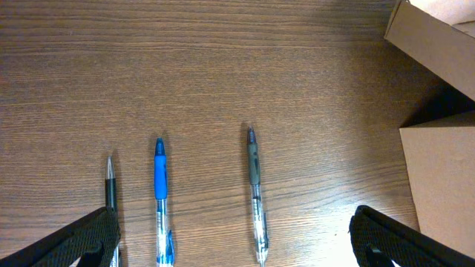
[request] How far vertically does the box at (431, 27) sit from the gripper's forward line, in the gripper's own frame? A rough figure will do.
[reply] Estimate: 65 mm up.
[request] Is the blue pen on the left or right of the gripper as seen in the photo?
[reply] For the blue pen, it's left.
[request] what's the forward distance to the box at (431, 27) from the fingertips along the approach axis
A rough figure will do.
[reply] Roughly 147 mm.
[request] How big is the sideways gap from the hand to the box at (431, 27), and which way? A rough figure will do.
[reply] Around 161 mm to the right.
[request] Along the line the hand is pointing, how far ahead of the fingertips does the blue pen lie? A rough figure will do.
[reply] Around 85 mm to go.
